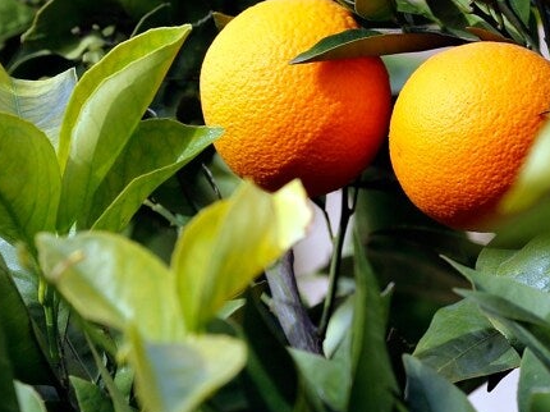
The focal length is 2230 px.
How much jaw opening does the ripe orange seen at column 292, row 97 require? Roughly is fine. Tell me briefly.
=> 8cm, roughly.
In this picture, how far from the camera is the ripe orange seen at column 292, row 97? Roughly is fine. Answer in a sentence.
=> The ripe orange seen at column 292, row 97 sits about 85cm away.
